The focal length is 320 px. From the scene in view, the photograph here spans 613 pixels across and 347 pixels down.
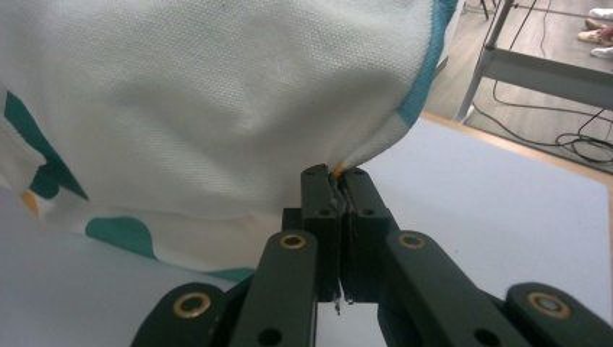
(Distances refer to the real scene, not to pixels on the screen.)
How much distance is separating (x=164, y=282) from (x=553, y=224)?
0.357m

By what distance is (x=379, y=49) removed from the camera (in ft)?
0.367

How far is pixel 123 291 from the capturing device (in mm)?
232

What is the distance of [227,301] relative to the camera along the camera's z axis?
0.189 feet

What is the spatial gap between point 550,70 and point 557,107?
2.194 ft

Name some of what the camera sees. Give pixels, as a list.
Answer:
- teal edge strip [425, 71]

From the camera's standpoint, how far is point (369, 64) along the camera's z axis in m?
0.112

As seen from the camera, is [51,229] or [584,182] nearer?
[51,229]

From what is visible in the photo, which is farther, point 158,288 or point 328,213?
point 158,288

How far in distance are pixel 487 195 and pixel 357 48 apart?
287mm

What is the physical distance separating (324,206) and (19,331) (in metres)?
0.252

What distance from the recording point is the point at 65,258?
0.817 ft

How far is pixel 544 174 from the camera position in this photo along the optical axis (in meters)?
0.363

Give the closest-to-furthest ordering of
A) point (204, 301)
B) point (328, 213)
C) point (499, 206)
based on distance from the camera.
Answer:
point (204, 301)
point (328, 213)
point (499, 206)

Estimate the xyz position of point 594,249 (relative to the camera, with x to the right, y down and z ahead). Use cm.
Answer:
(26.4, 7.0, 28.5)

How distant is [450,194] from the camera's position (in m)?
0.328

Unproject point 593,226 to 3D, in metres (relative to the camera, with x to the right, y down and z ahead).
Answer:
(0.282, 0.052, 0.306)

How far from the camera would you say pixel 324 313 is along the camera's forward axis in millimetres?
229
